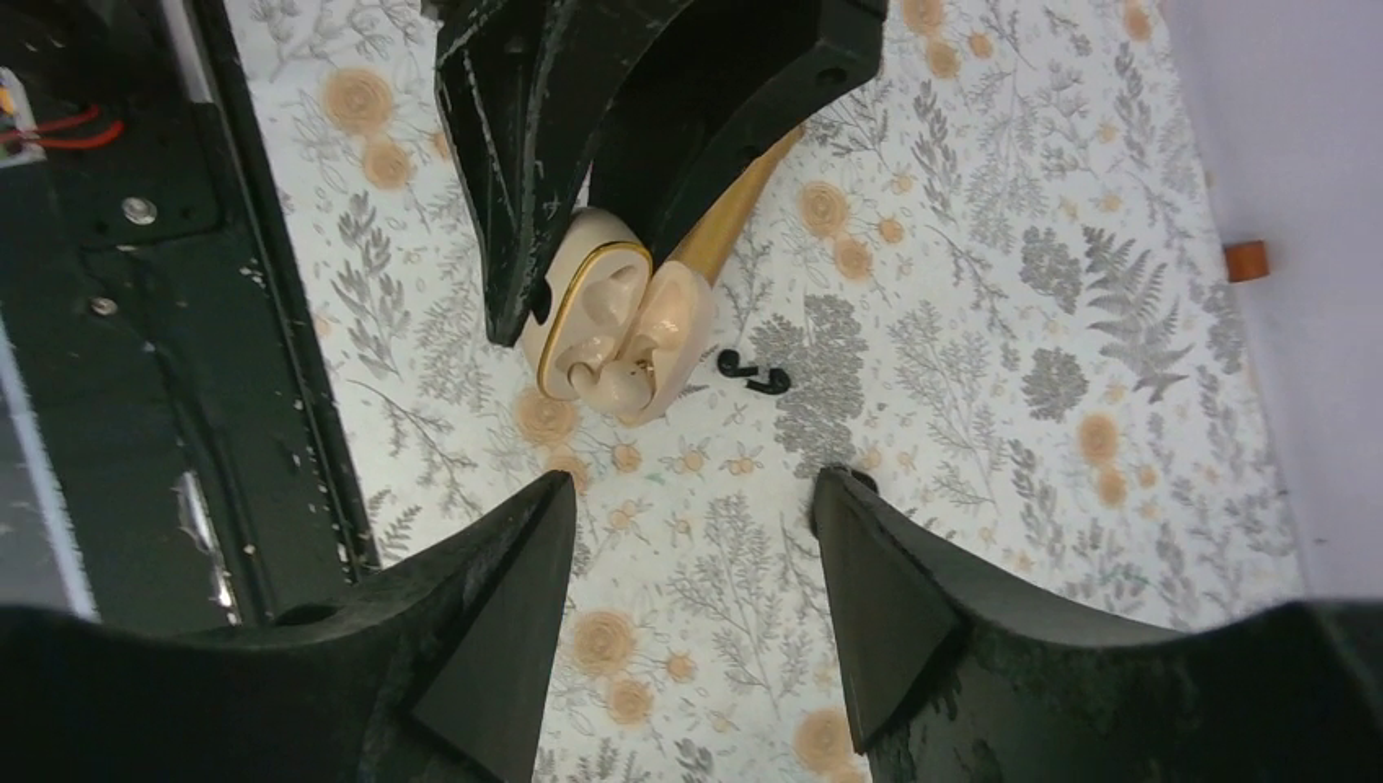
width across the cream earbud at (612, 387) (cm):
1.5
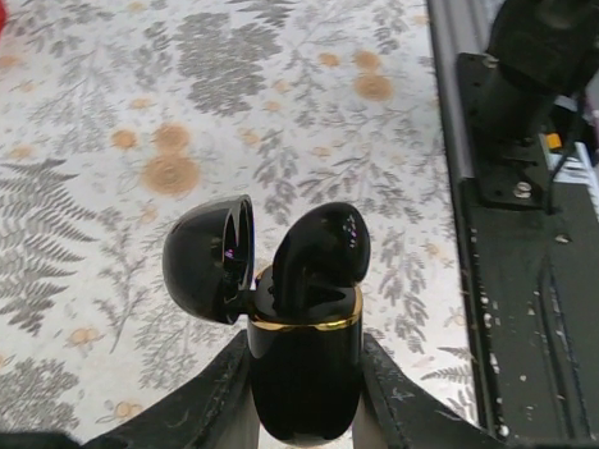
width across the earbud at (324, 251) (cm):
1.3
